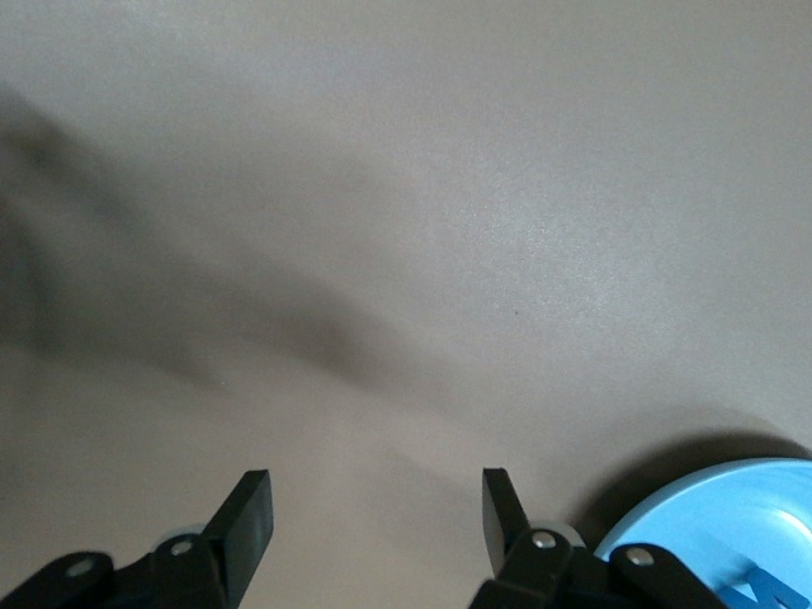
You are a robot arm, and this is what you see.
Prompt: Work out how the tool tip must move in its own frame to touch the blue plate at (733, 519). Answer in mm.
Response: right 184, then down 64, then forward 86

